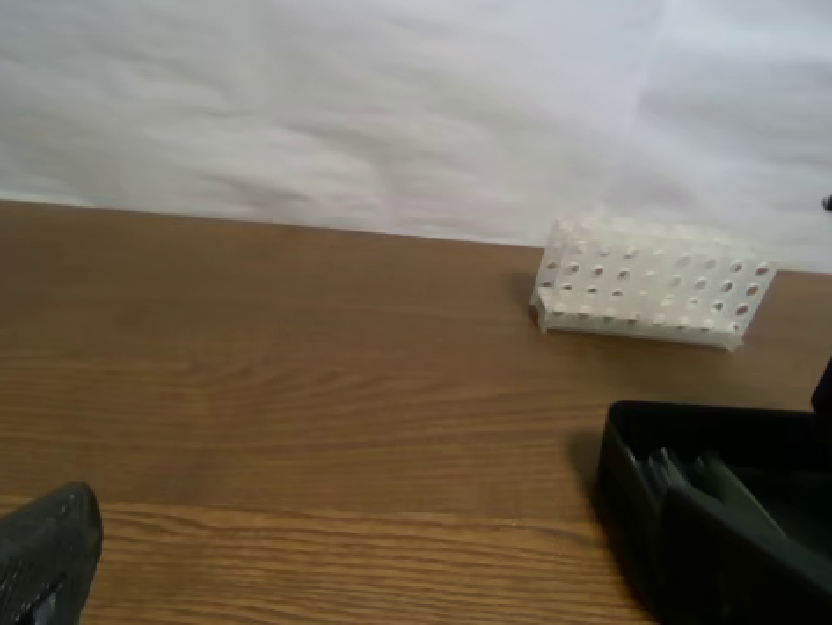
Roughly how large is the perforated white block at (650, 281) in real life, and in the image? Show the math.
Real size ≈ 19.0 cm
Endpoints: (538, 270), (764, 293)
Size in pixels = √((764 − 538)² + (293 − 270)²) = 227 px
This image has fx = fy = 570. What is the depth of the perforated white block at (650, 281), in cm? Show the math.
Depth = focal length × real size ÷ size in pixels = 570 × 19.0 ÷ 227 = 47.7 cm
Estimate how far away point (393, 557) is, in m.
0.284
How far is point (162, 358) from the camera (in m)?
0.402
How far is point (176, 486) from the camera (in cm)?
30.7
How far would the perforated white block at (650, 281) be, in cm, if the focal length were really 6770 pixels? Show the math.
Depth = focal length × real size ÷ size in pixels = 6770 × 19.0 ÷ 227 = 566.7 cm
